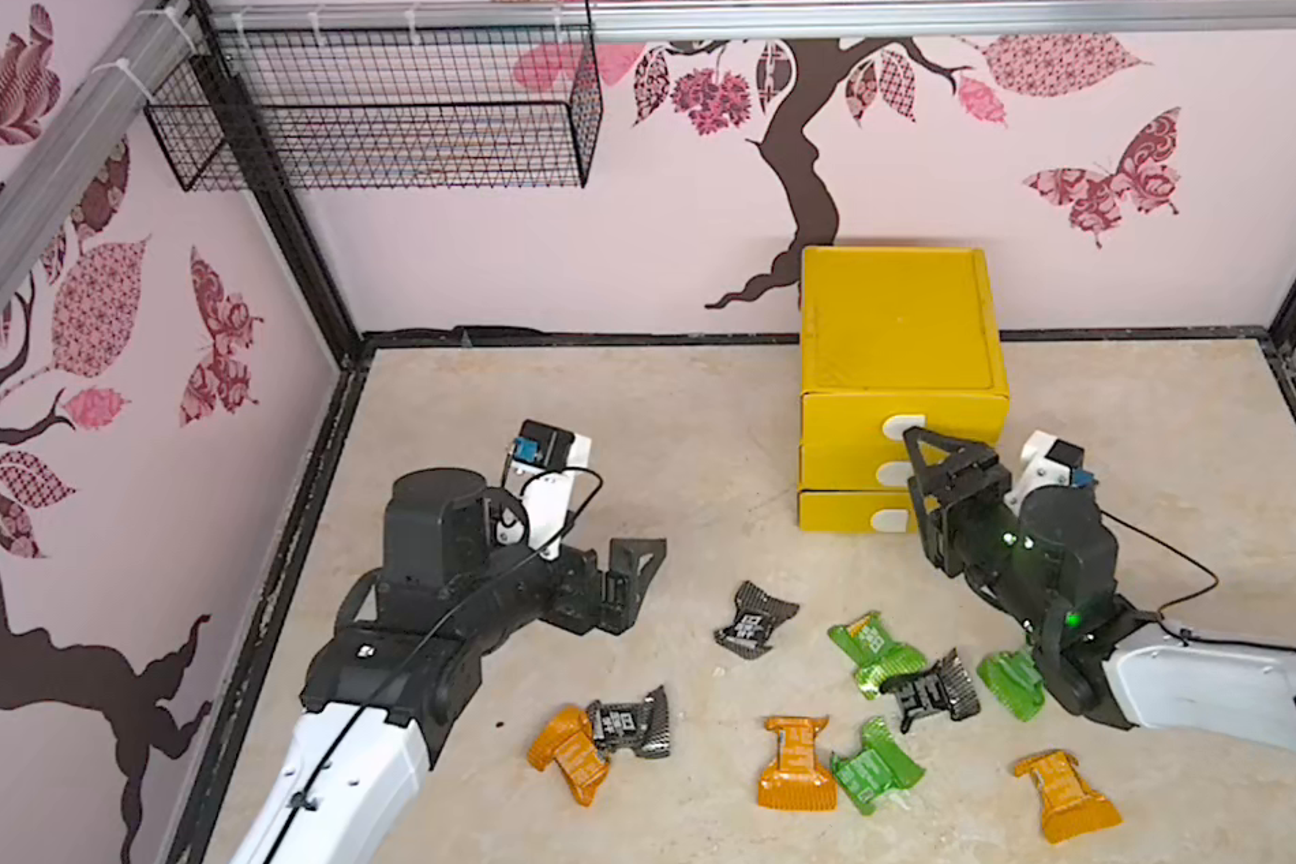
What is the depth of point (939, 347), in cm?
92.2
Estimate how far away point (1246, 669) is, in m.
0.568
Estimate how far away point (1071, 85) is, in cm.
103.6
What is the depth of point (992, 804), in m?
0.872
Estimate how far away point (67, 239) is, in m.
0.789
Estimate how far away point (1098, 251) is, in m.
1.192
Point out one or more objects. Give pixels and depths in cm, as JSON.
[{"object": "black wire basket", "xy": [239, 109], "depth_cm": 99.7}]
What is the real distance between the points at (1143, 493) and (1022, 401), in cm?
17.3
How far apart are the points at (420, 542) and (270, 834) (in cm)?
17.2
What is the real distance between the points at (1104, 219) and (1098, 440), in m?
0.261
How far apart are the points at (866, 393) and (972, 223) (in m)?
0.388
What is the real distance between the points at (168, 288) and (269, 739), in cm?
41.8
